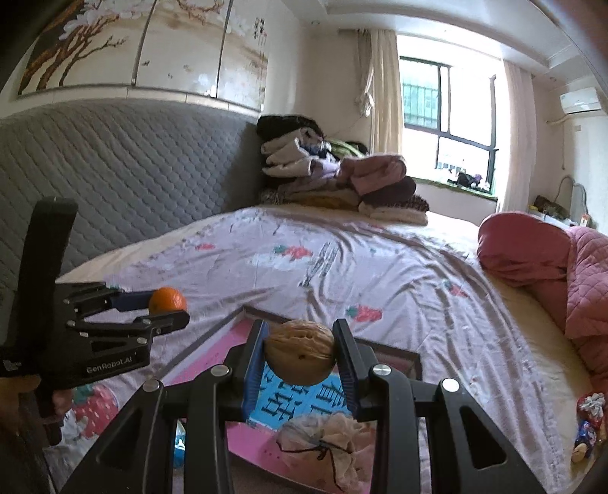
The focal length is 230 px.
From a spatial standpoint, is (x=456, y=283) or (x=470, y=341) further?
(x=456, y=283)

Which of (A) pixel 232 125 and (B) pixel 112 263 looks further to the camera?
(A) pixel 232 125

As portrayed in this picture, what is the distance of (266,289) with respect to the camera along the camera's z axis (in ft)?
1.608

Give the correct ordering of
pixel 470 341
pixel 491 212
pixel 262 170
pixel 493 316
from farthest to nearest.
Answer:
pixel 491 212
pixel 262 170
pixel 493 316
pixel 470 341

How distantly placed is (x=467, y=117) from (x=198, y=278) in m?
3.839

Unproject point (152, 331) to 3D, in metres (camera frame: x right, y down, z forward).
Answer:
(-0.114, 0.049, 0.146)

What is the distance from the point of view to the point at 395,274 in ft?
1.869

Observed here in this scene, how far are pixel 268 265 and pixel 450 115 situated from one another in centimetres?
355.7

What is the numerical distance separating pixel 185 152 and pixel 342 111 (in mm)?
2226

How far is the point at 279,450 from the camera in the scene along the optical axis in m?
0.189

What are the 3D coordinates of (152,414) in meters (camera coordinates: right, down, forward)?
(-0.044, 0.044, 0.048)

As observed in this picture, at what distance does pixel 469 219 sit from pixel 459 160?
1.038 m

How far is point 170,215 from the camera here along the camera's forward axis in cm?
83.5

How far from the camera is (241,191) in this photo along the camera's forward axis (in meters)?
1.244

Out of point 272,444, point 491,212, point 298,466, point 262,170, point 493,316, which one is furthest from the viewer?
point 491,212

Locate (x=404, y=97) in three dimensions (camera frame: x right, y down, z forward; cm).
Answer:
(150.0, -245.7, 250.6)

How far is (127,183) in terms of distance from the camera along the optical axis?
2.036 ft

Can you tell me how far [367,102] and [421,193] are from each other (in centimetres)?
126.4

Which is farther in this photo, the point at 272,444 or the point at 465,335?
the point at 465,335

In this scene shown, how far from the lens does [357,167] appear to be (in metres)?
1.149

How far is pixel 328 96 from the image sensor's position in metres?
2.287

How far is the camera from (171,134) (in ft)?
2.481
